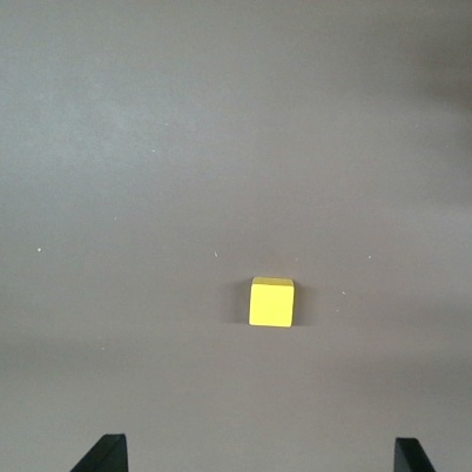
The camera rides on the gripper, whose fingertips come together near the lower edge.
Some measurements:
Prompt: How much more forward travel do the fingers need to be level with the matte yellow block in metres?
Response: 0.369

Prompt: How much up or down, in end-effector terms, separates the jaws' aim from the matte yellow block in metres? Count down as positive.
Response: -0.005

